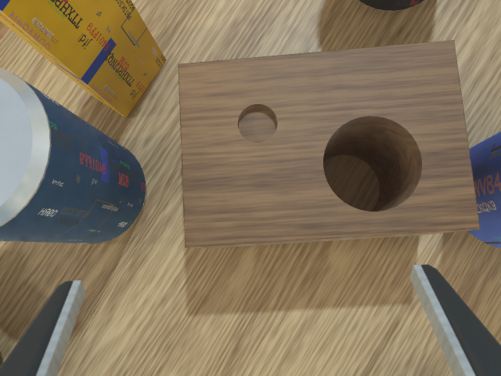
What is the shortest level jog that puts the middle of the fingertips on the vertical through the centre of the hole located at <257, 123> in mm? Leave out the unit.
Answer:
63
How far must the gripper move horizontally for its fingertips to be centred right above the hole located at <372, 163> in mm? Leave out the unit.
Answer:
65
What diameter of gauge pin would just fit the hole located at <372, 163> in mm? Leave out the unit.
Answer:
42
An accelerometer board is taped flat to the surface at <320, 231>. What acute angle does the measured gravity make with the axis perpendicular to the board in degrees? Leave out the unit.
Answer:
0
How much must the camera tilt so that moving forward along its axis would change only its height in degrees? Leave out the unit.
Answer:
9
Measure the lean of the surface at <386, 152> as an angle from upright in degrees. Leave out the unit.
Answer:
0
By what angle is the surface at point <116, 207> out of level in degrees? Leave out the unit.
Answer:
90
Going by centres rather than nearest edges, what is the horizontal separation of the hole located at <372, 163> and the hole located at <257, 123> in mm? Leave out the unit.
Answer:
53
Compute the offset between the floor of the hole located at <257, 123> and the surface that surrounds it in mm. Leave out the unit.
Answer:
5
